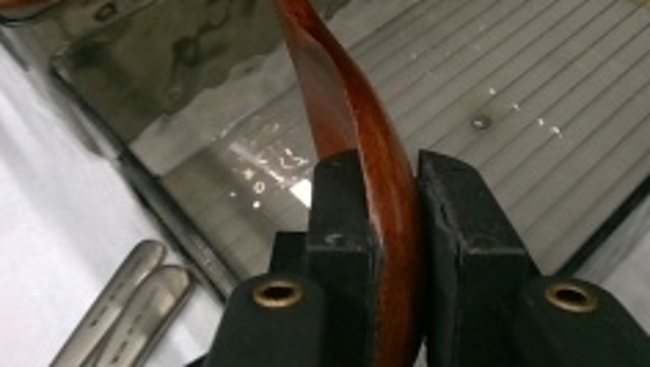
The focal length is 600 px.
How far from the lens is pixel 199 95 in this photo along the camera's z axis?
0.239 m

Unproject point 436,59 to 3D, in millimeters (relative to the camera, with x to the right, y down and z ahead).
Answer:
(52, -58, 275)

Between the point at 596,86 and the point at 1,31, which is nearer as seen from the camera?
the point at 1,31

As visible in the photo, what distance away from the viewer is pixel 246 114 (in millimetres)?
265

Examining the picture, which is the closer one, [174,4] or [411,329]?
[411,329]

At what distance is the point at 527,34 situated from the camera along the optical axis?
0.278m

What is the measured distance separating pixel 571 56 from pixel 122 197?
0.206 metres

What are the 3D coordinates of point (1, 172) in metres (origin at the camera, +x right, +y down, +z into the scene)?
(-0.142, -0.005, 0.263)

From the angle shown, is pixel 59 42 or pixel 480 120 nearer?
pixel 59 42

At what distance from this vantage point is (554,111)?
0.822 ft

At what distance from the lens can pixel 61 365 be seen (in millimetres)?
206

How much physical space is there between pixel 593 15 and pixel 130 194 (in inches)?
8.98

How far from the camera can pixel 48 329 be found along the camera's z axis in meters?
0.218

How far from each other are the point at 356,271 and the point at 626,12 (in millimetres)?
268

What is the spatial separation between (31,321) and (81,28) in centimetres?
10.7

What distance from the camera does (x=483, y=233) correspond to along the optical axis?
76 mm

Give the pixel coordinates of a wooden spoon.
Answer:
[331, 86]

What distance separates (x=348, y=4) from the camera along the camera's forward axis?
0.267 meters
